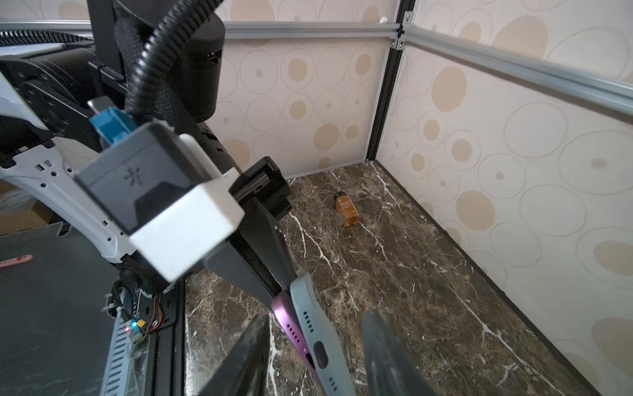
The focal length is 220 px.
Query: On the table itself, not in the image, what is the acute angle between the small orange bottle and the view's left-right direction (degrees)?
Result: around 69°
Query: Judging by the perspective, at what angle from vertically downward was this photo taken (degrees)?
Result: around 46°
